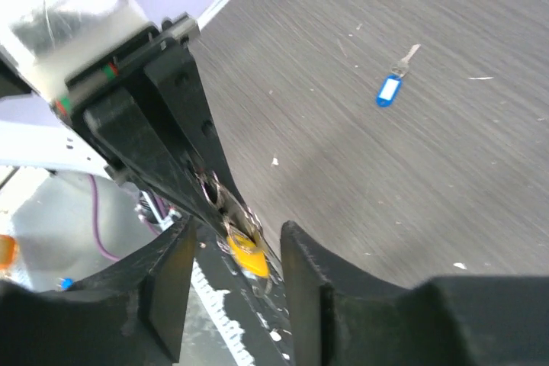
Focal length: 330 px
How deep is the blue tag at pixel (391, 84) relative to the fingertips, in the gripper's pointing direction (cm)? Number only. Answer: 32.6
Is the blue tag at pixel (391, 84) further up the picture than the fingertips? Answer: yes
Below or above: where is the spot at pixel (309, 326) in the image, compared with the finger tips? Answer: below
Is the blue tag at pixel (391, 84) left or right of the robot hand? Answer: right
